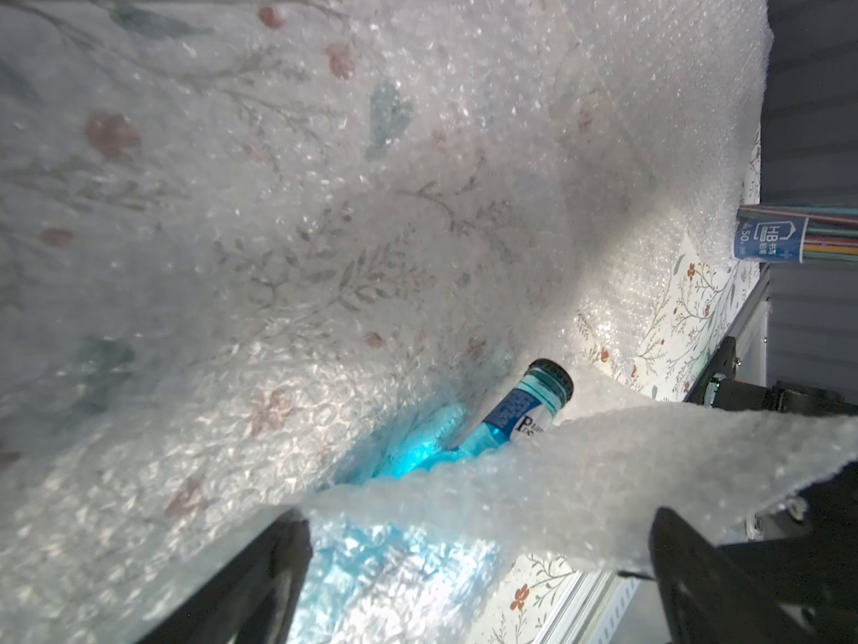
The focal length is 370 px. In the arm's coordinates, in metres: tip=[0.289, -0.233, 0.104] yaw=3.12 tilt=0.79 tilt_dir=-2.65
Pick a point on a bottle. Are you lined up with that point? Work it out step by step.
Bottle: at (536, 399)
Spot straight below the gripper: (343, 423)
Gap right in the image ≈ 0.090 m
Gap up in the image ≈ -0.001 m
Image right, in the arm's axes = (cos(yaw), sin(yaw)) = (cos(3.12), sin(3.12)) = (-1.000, 0.022)
Image up, in the arm's axes = (-sin(yaw), cos(yaw)) = (-0.022, -1.000)
Move = gap right * image right + gap up * image up = 0.090 * (-1.000, 0.022) + (-0.001) * (-0.022, -1.000) = (-0.090, 0.003) m
Goal = tip + move = (0.289, -0.233) + (-0.090, 0.003) = (0.199, -0.230) m
Distance to move = sqrt((-0.090)^2 + 0.003^2) = 0.090 m
Lined up (within 0.02 m)? 0.090 >= 0.02, so no
